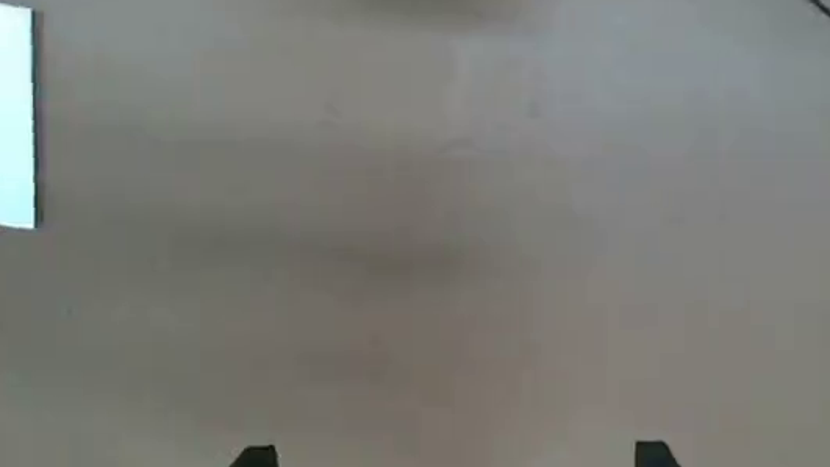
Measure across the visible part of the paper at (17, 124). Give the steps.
Actual size ≈ 21.7 cm
Opposite edges: (17, 5), (17, 228)
Size in the image = 228 - 5 = 223 px
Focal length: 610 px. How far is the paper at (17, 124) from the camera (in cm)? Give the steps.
Distance = focal length · actual size / size in the image = 610 · 21.7 / 223 = 59.4 cm
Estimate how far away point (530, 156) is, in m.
0.57
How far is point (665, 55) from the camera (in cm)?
54.2
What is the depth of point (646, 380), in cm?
60.8
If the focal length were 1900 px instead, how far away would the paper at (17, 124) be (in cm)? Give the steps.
Distance = focal length · actual size / size in the image = 1900 · 21.7 / 223 = 184.9 cm
